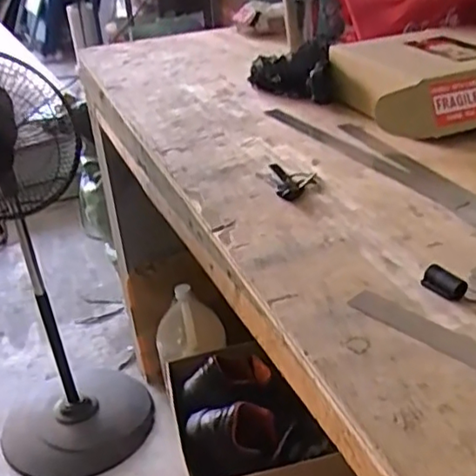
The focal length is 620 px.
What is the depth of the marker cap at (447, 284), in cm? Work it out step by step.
Opposite edges: (424, 272), (464, 294)
Actual size: about 3.8 cm
Size in pixels = sqrt((464 - 424)^2 + (294 - 272)^2) = 46 px
Depth = focal length * actual size / size in pixels = 620 * 3.8 / 46 = 51.2 cm
